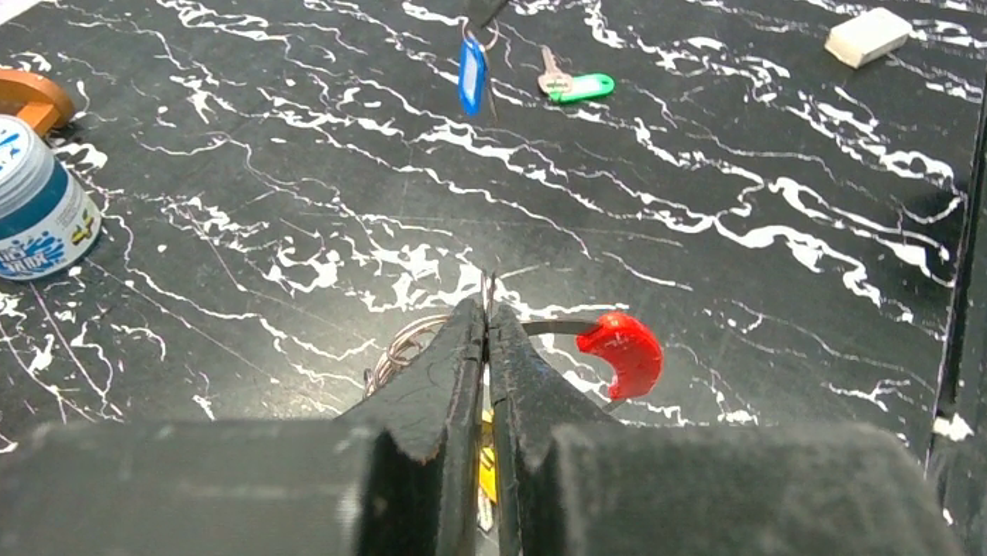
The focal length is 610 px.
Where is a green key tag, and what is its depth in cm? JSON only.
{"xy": [591, 86], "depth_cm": 43.5}
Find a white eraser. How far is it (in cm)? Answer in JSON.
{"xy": [873, 33], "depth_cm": 45.4}
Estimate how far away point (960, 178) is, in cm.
38.8
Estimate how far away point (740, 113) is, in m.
0.424
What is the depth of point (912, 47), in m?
0.467
